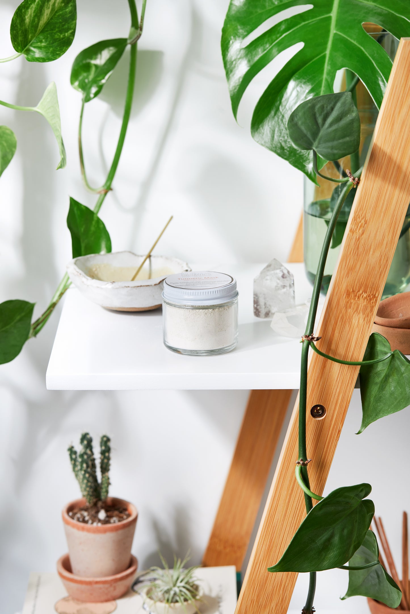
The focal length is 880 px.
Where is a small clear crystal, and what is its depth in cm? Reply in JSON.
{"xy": [273, 289], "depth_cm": 78.1}
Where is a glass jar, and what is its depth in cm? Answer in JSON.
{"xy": [200, 312], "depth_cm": 69.5}
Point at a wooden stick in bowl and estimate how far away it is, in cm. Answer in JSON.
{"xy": [150, 250], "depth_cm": 79.6}
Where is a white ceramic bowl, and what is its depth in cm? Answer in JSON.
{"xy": [123, 288], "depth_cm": 76.3}
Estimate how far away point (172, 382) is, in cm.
67.1
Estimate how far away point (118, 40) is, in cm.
84.8
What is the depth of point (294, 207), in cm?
93.4
